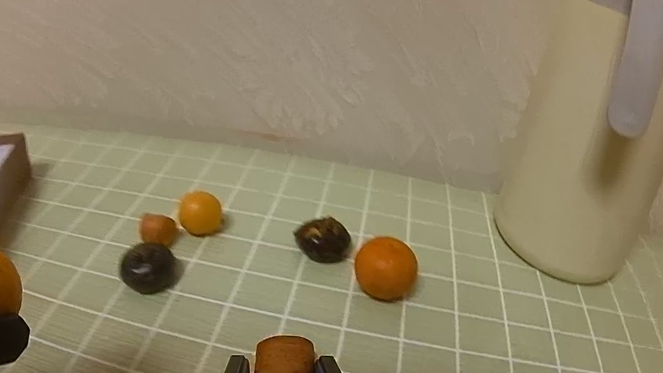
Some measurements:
From the camera's angle, does the tangerine at 198,207 head right if it's pushed away from the cream jug at 594,143?
A. yes
B. no
Answer:
B
An arm moving in from the image's left side grabs the first object it reaches horizontally. Which is it, the tangerine at 198,207 or the smooth orange fruit at 384,264?
A. the tangerine
B. the smooth orange fruit
Answer:
A
Copying the photo's arrangement of the cream jug at 594,143 and the smooth orange fruit at 384,264 onto a shelf, which side would the smooth orange fruit at 384,264 occupy, left or right?
A. left
B. right
Answer:
A
